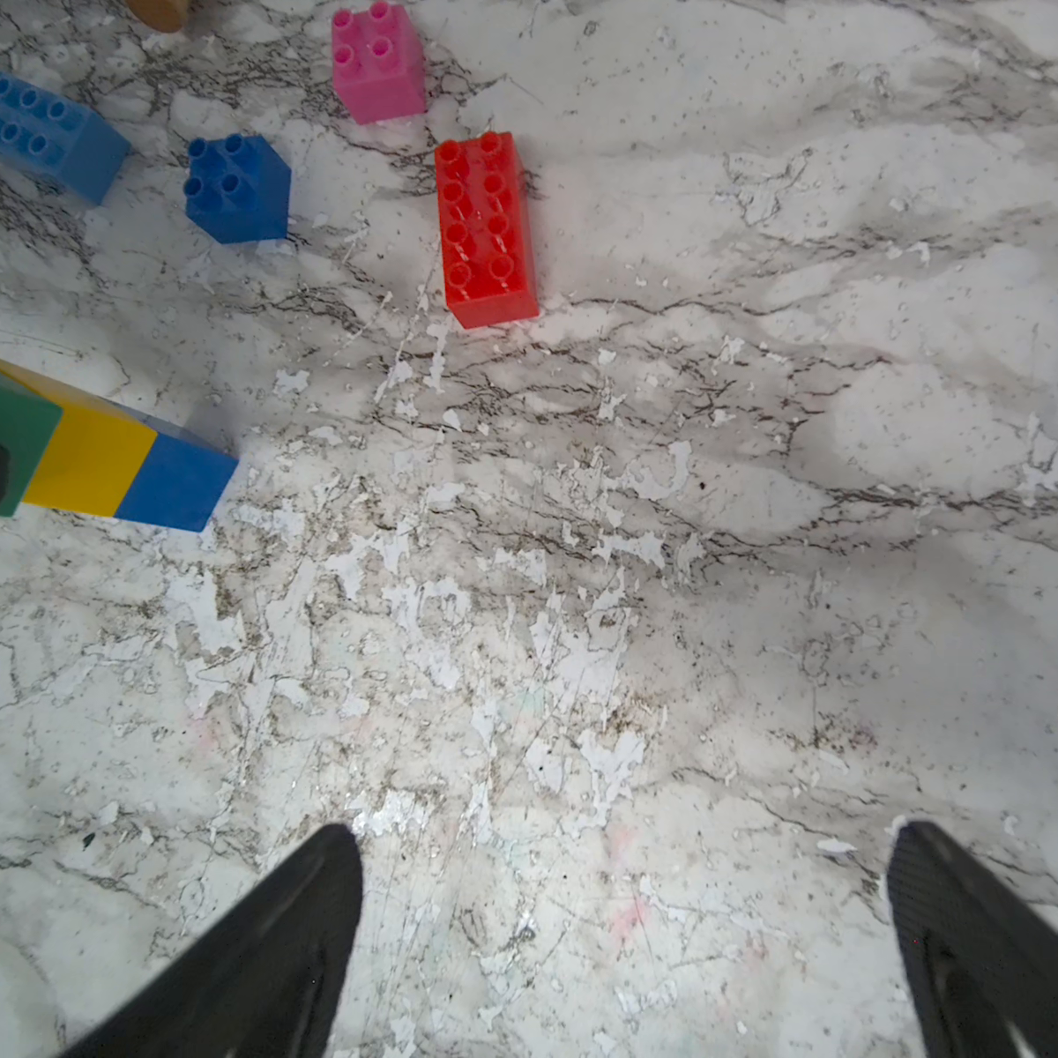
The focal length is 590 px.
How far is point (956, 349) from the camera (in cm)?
21.9
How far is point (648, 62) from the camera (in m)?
0.25
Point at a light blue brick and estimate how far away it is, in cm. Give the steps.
Location: (38, 134)
Endpoints: (20, 169), (56, 94)
Size in pixels = sqrt((56 - 20)**2 + (169 - 94)**2) = 83 px
Physical size ~ 3.3 cm
Distance = focal length * physical size / size in pixels = 590 * 3.3 / 83 = 23.5 cm
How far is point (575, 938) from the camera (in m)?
0.21
